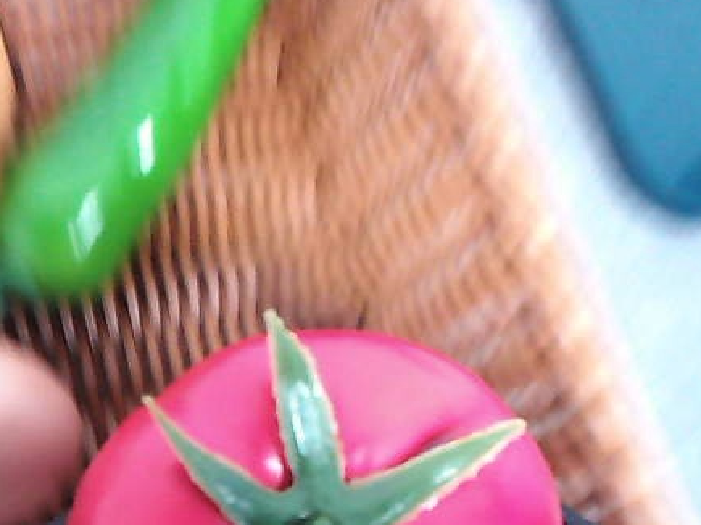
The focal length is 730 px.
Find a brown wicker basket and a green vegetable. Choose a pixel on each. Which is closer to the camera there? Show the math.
Brown wicker basket: pixel (360, 189), depth: about 20.1 cm
Green vegetable: pixel (81, 195), depth: about 17.9 cm
Compare the depths: 17.9 < 20.1
Answer: green vegetable
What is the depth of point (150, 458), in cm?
10.9
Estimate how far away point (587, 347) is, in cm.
16.0
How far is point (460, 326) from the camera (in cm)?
17.5
